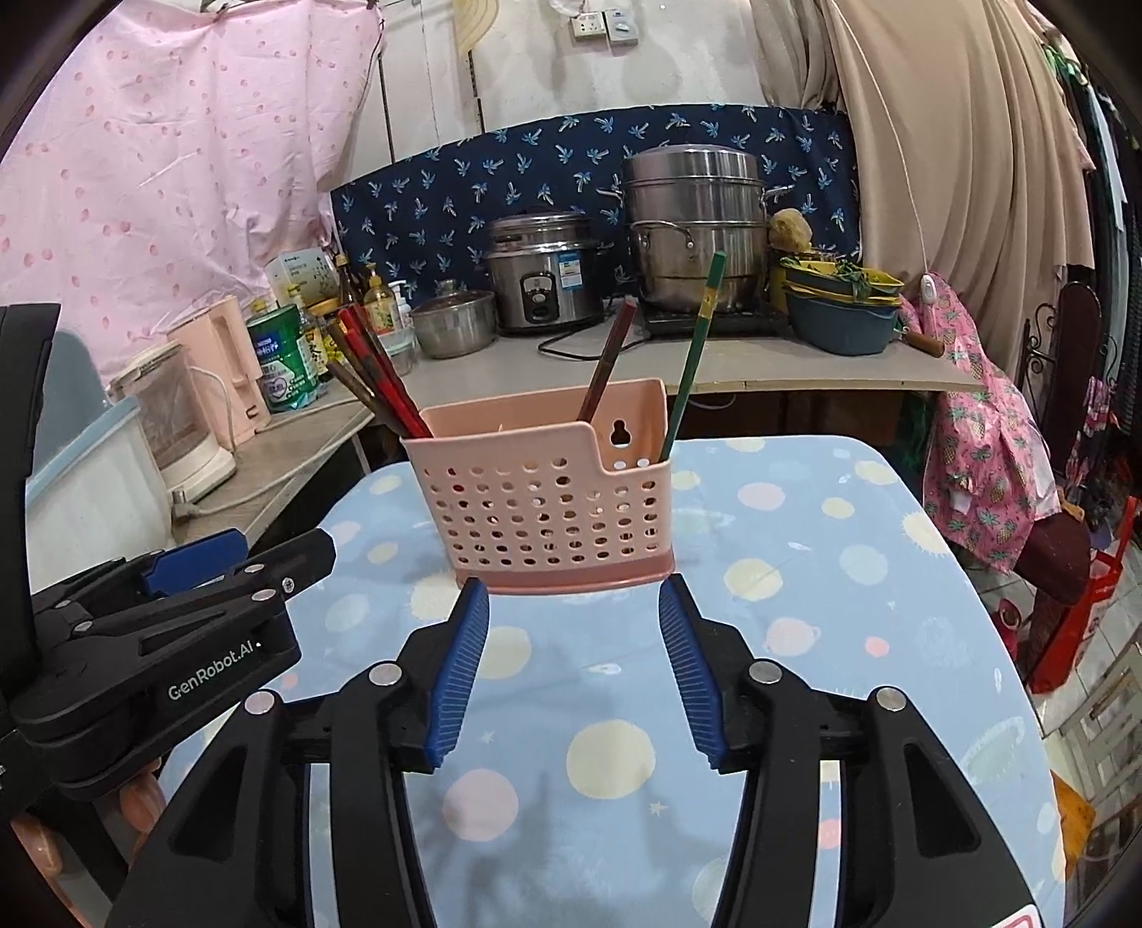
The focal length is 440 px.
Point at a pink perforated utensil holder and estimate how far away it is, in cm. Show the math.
Position in the image: (541, 500)
Endpoints: (429, 507), (669, 478)
Apparent span = sqrt((669 - 429)**2 + (507 - 478)**2) = 242 px
True span ~ 17.8 cm
Depth = focal length * true span / apparent span = 440 * 17.8 / 242 = 32.4 cm
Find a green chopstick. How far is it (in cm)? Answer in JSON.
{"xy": [719, 255], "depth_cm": 20.8}
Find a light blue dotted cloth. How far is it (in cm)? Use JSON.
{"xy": [577, 807], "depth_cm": 20.0}
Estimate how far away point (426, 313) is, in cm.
80.2
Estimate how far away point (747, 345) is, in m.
0.724
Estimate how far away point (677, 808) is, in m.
0.190
